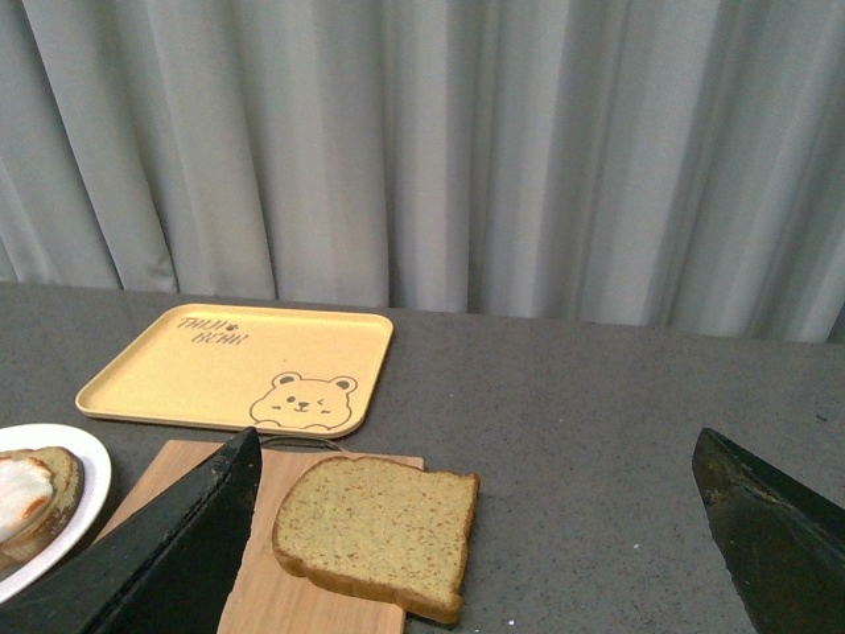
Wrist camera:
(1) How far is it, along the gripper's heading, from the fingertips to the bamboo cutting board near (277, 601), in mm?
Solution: Approximately 135 mm.
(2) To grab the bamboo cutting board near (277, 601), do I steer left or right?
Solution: Left.
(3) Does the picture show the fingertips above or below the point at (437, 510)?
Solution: Above.
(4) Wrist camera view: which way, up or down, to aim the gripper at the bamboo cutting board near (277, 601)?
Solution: Down.
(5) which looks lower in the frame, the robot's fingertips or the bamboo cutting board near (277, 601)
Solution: The bamboo cutting board near (277, 601).
